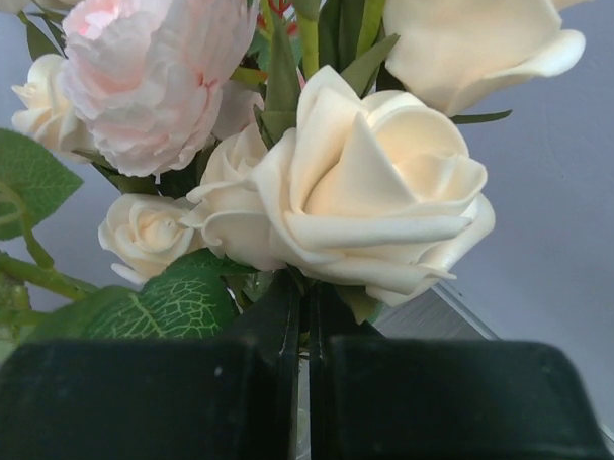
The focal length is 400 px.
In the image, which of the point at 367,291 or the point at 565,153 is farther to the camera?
the point at 565,153

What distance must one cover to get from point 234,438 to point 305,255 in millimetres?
52

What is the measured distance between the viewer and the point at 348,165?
0.082m

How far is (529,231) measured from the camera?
0.449 m

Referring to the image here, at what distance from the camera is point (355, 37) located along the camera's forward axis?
0.323 ft

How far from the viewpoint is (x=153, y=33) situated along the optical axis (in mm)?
108

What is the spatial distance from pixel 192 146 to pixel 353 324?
81 millimetres

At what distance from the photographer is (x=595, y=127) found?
34.5 cm

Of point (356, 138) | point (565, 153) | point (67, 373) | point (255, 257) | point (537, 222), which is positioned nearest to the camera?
point (67, 373)

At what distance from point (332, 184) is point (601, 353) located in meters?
0.504

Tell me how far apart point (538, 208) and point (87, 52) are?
448 millimetres

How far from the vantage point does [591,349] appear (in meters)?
0.446

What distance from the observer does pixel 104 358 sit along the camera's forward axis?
0.034 metres

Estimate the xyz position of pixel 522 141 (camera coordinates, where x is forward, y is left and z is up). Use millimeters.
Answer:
(410, -227, 94)

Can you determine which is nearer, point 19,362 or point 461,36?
point 19,362

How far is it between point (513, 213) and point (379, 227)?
0.444 meters

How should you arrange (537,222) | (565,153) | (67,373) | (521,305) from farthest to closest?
(521,305) → (537,222) → (565,153) → (67,373)

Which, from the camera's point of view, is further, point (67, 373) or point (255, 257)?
point (255, 257)

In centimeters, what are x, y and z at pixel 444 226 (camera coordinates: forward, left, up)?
(7.7, -2.7, 0.1)

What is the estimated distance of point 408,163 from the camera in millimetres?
86

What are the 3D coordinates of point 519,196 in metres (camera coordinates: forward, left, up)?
(0.441, -0.240, 0.038)

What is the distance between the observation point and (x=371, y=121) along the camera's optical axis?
3.39 inches

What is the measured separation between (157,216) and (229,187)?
7.1 centimetres
